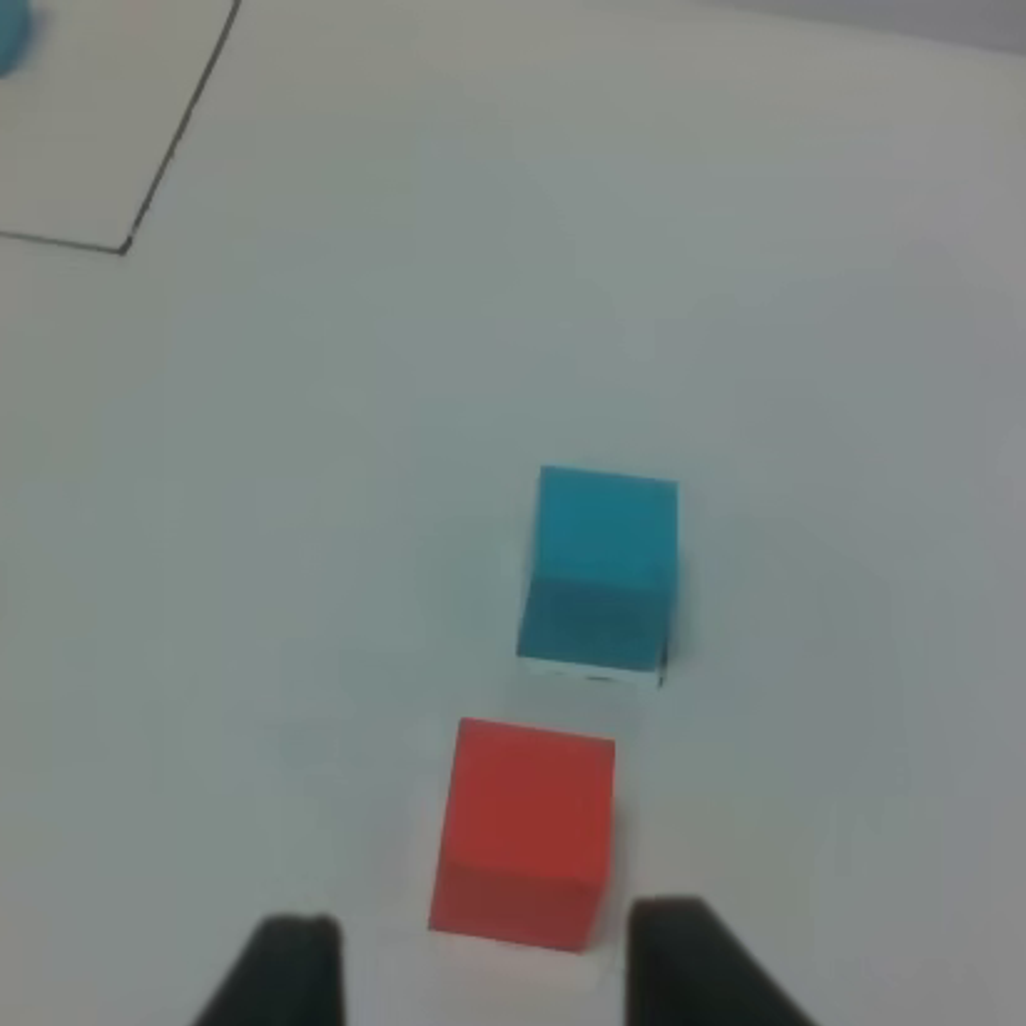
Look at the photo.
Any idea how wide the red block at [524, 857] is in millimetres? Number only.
38
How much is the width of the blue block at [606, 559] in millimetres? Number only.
38
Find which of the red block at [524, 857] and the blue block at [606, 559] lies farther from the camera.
blue block
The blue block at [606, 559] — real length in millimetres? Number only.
55
